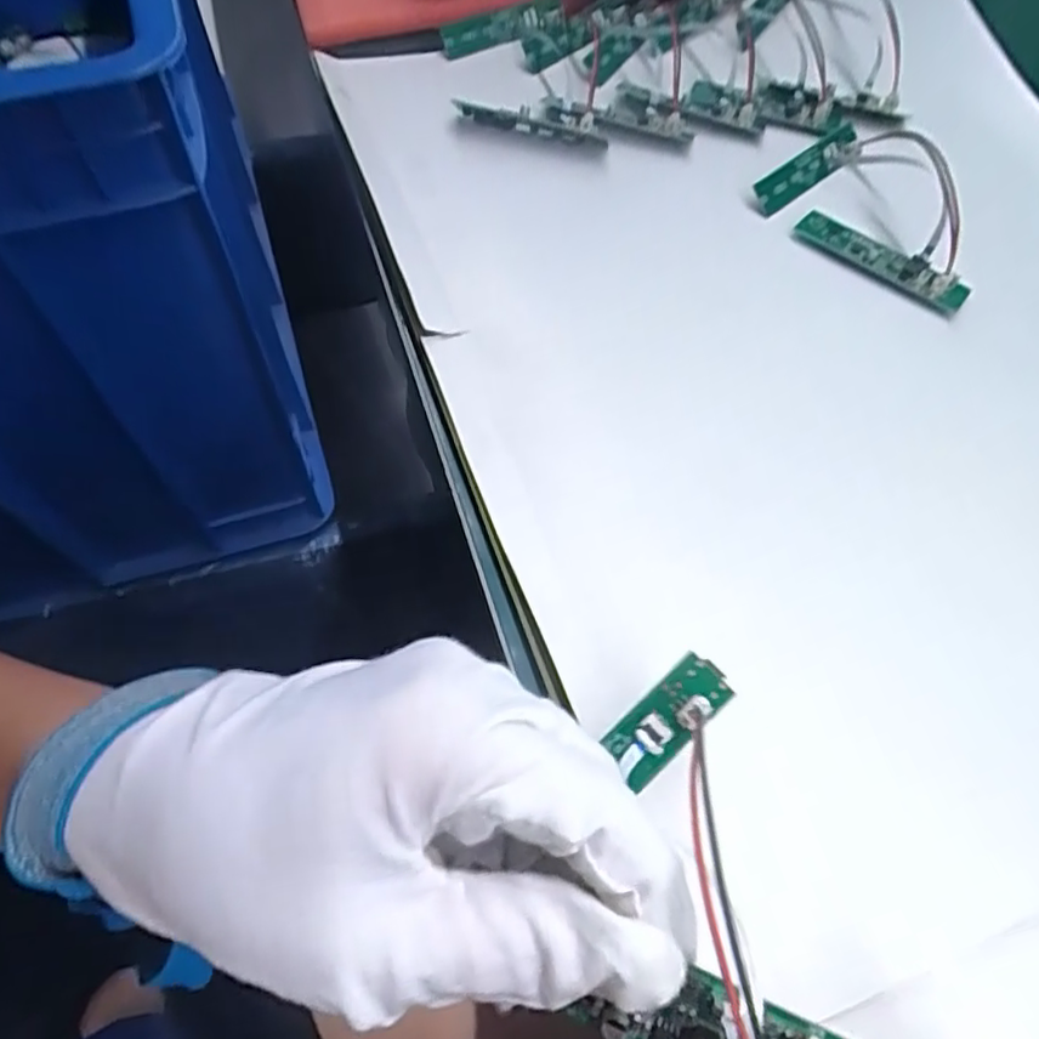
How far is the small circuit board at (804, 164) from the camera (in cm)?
38.3
